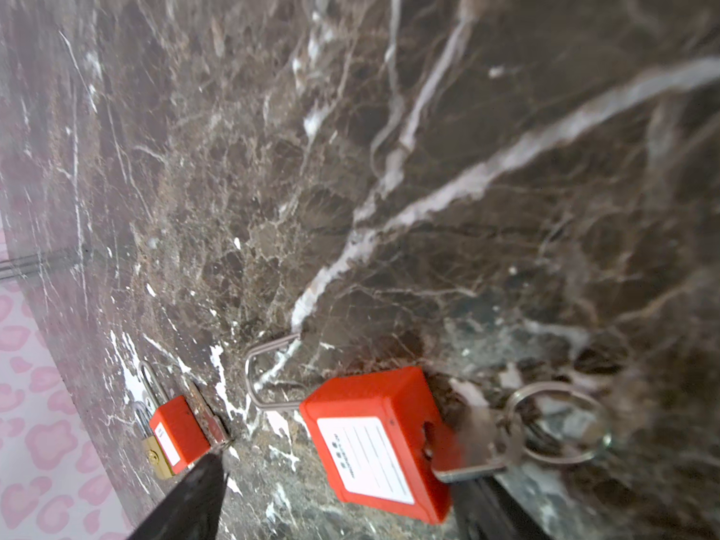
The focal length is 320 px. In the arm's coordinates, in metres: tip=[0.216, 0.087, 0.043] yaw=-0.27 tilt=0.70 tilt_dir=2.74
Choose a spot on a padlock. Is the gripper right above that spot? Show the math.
Padlock: pixel (172, 423)
Where the gripper would land: (357, 442)
Gap right in the picture ~ -0.165 m
Gap up in the picture ~ -0.092 m (as if seen from straight overhead; perspective puts the point's pixel above the landing spot)
Picture right, in the arm's axes = (cos(yaw), sin(yaw)) = (cos(-0.27), sin(-0.27)) = (0.964, -0.267)
Picture up, in the arm's axes = (-sin(yaw), cos(yaw)) = (0.267, 0.964)
Move = gap right * picture right + gap up * picture up = -0.165 * (0.964, -0.267) + (-0.092) * (0.267, 0.964) = (-0.184, -0.045) m
Goal = tip + move = (0.216, 0.087) + (-0.184, -0.045) = (0.032, 0.042) m
Length of the move = sqrt((-0.184)**2 + (-0.045)**2) = 0.189 m
Lined up (within 0.02 m)? 0.189 >= 0.02, so no
